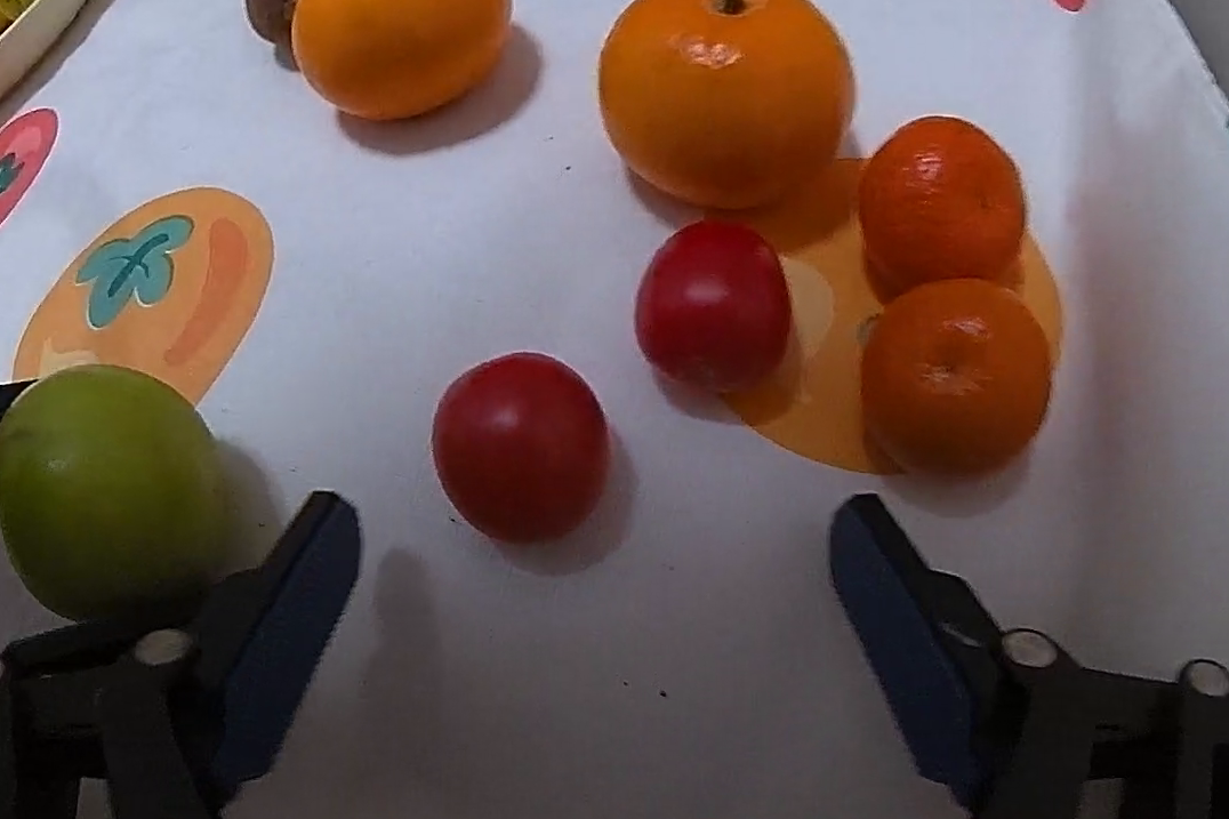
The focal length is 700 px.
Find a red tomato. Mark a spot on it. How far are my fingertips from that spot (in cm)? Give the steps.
Where the fingertips would meet: at (594, 509), depth ≈ 12.9 cm
Red tomato: at (520, 431), depth ≈ 11.0 cm
Forward = object depth − fingertip depth = 11.0 − 12.9 = -1.9 cm
Right of the fingertips ≈ -1.2 cm
Down from the fingertips ≈ -1.8 cm
Distance = √(forward² + right² + down²) = √((-1.9)² + (-1.2)² + (-1.8)²) = 2.9 cm
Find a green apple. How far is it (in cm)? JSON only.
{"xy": [107, 482], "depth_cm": 9.5}
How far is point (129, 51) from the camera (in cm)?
24.2
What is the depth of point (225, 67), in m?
0.219
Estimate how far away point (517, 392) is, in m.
0.114
